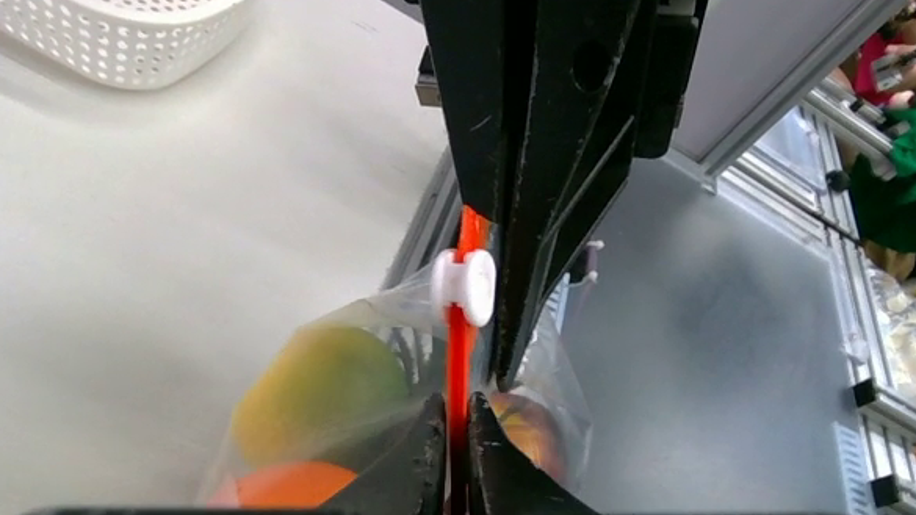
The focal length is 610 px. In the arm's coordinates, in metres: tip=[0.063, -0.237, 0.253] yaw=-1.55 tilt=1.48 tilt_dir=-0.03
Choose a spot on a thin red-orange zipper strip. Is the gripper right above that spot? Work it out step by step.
Thin red-orange zipper strip: at (459, 346)
Going straight down, the gripper lands at: (455, 404)
Offset right in the image ≈ -0.006 m
Offset up in the image ≈ 0.005 m
Image right, in the arm's axes = (cos(yaw), sin(yaw)) = (cos(-1.55), sin(-1.55)) = (0.021, -1.000)
Image up, in the arm's axes = (-sin(yaw), cos(yaw)) = (1.000, 0.021)
Move = offset right × image right + offset up × image up = -0.006 × (0.021, -1.000) + 0.005 × (1.000, 0.021) = (0.005, 0.006) m
New position = tip + move = (0.063, -0.237) + (0.005, 0.006) = (0.068, -0.231) m
Length of the move = √(0.005² + 0.006²) = 0.008 m
Lined up (within 0.02 m)? 0.008 < 0.02, so yes
